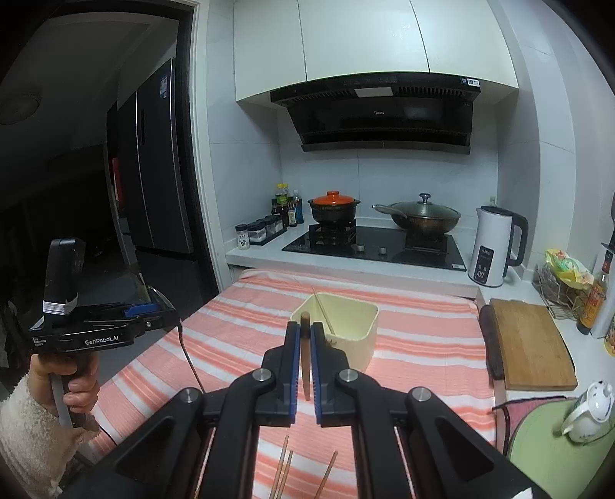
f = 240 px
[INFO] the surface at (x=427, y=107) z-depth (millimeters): 749
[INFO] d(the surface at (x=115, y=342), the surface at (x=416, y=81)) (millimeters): 1050
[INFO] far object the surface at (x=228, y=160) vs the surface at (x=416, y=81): surface at (x=228, y=160)
